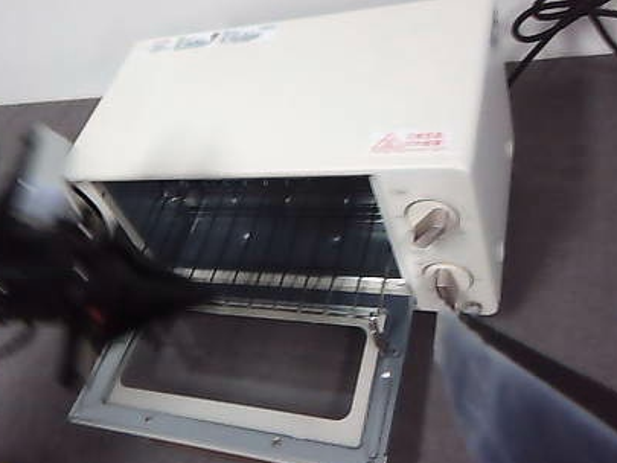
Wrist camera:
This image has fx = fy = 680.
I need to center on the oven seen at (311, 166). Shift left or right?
Right for the oven seen at (311, 166).

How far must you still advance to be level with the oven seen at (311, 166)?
Around 0.365 metres forward.

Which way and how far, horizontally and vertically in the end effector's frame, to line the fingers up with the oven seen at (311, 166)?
Shift 0.076 metres right and 0.095 metres down.

